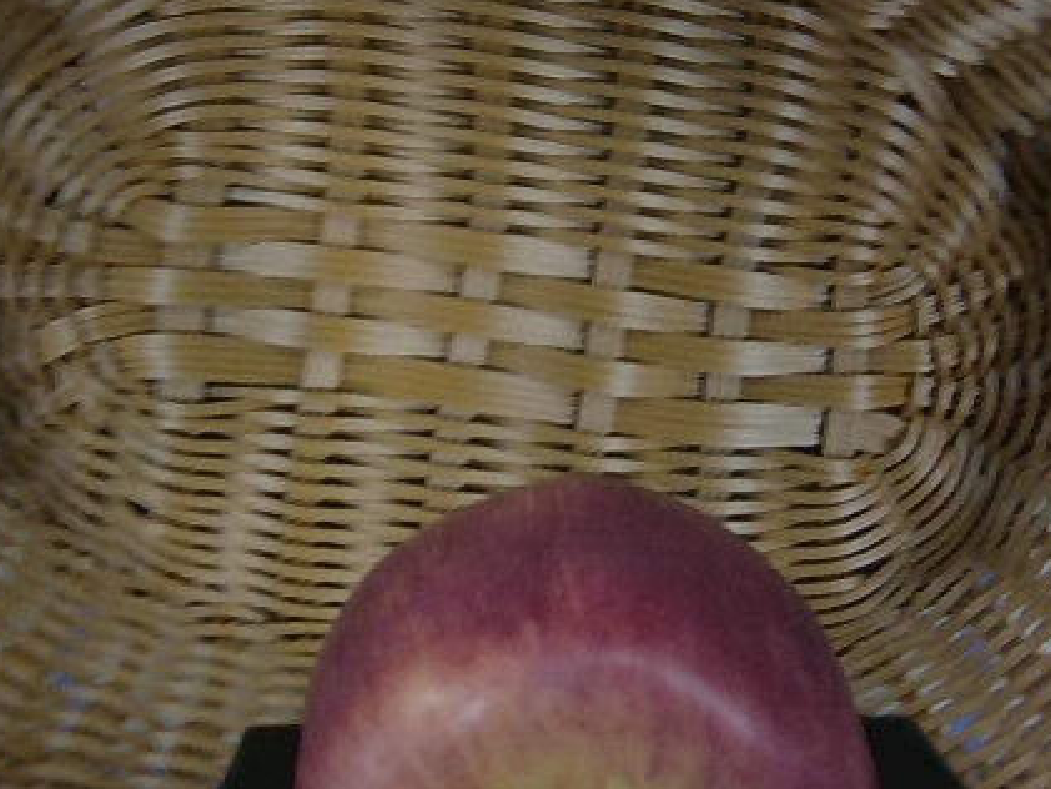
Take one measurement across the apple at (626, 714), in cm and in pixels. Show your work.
Real span ≈ 6.2 cm
Edge pixels: (305, 714), (855, 714)
Span in the image = 855 − 305 = 550 px
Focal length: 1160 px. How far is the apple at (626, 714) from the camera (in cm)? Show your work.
Distance = focal length × real span / span in the image = 1160 × 6.2 / 550 = 13.1 cm
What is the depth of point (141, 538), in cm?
27.7
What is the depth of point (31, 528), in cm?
27.5
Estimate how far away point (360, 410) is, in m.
0.279
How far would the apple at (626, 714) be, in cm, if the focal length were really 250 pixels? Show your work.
Distance = focal length × real span / span in the image = 250 × 6.2 / 550 = 2.8 cm
